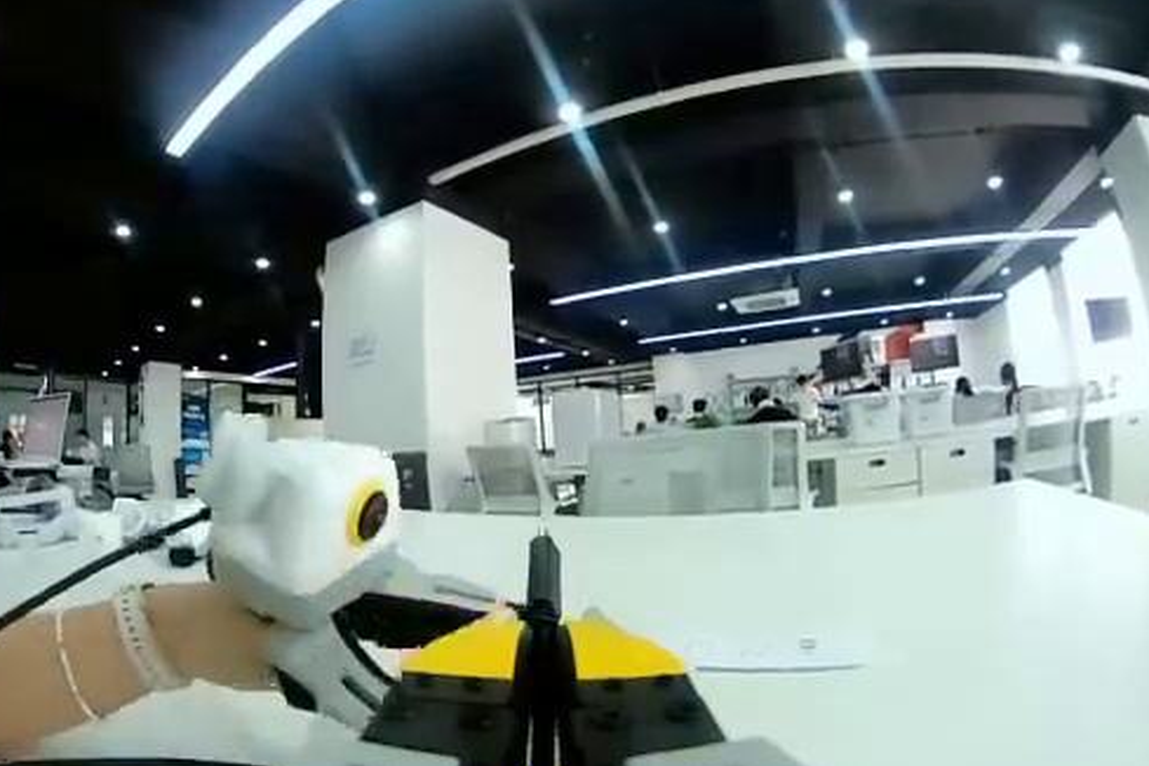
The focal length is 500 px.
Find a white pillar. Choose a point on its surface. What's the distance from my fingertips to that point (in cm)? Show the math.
Where the fingertips would meet: at (580, 587), depth: about 12.8 cm
White pillar: at (421, 370), depth: about 297.9 cm
Forward = object depth - fingertip depth = 297.9 - 12.8 = 285.1 cm
Right of the fingertips: about -72.8 cm
Down from the fingertips: about -14.8 cm
Straight-line distance = sqrt(forward^2 + right^2 + down^2) = sqrt(285.1^2 + (-72.8)^2 + (-14.8)^2) = 294.6 cm
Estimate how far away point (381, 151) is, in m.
3.034
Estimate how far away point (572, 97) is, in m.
2.675
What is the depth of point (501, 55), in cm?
228.6
